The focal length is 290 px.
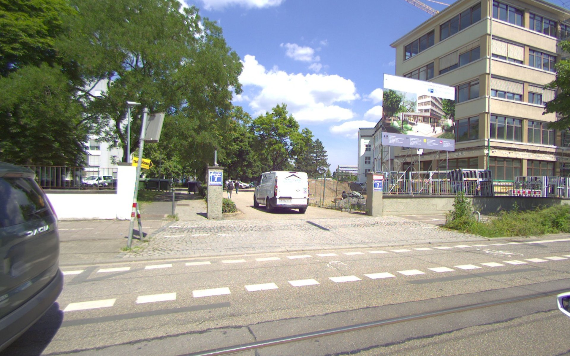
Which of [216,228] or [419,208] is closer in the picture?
[216,228]

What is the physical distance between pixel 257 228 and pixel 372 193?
6680 mm

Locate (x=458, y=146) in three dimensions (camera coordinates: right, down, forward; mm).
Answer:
(18836, -3541, 32081)

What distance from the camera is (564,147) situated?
34.0 m

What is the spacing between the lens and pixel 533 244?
807 centimetres

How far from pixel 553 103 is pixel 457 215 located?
882 centimetres

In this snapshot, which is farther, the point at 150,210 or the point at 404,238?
the point at 150,210

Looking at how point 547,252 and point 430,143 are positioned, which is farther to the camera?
point 430,143

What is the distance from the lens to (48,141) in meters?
15.4

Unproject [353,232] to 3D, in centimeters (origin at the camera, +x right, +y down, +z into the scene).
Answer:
(216, 164, 954)

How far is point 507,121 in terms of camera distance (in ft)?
118

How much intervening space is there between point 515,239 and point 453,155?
26.7 meters

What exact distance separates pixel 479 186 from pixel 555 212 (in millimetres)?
7882

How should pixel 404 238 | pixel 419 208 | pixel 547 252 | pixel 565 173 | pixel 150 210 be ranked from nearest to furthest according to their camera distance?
pixel 547 252
pixel 404 238
pixel 150 210
pixel 419 208
pixel 565 173

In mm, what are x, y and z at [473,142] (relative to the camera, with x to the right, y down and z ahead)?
(19361, -3717, 30322)

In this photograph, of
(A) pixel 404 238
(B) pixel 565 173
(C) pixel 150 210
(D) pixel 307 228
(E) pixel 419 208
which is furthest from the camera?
(B) pixel 565 173

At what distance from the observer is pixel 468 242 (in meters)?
8.41

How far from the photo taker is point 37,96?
1359 centimetres

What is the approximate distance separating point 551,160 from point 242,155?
1652 inches

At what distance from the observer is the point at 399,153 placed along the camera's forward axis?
40.6m

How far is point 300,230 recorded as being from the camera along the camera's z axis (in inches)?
382

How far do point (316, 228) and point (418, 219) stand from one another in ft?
17.7

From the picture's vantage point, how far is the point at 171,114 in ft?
50.2
